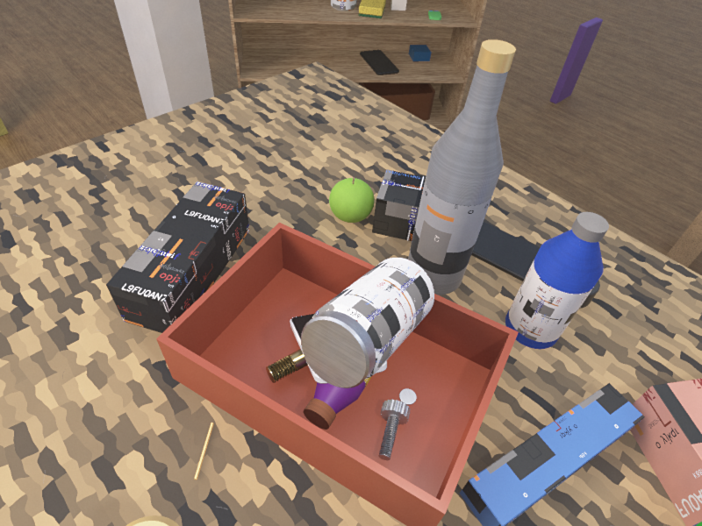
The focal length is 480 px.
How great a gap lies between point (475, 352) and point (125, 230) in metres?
0.491

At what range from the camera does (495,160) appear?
0.479m

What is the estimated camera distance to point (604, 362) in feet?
1.836

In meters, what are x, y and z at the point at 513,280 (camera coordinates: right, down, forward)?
(0.219, 0.024, 0.639)

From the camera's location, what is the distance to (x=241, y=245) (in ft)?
2.144

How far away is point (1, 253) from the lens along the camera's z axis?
24.24 inches

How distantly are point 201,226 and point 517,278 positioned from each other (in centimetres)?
41.5

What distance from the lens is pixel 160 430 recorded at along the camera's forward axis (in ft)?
1.548

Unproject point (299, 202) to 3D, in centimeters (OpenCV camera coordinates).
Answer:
(-7.8, -9.1, 72.1)

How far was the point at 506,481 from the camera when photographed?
423mm

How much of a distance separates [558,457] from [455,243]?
0.239 meters

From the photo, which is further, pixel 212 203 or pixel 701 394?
pixel 212 203

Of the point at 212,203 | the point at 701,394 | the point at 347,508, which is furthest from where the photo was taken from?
the point at 212,203

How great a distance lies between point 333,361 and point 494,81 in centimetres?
28.7

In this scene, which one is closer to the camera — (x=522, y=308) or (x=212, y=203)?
(x=522, y=308)

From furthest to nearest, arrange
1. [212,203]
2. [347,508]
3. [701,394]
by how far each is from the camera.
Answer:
[212,203] → [701,394] → [347,508]

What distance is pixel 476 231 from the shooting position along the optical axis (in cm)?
54.4

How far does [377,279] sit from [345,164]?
0.397m

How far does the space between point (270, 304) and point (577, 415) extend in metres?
0.356

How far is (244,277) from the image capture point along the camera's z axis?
1.785ft

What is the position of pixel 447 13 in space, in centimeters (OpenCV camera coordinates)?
(25.9, -67.2, 128.0)

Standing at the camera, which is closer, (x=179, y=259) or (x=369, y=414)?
(x=369, y=414)

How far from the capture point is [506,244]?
67.6 centimetres
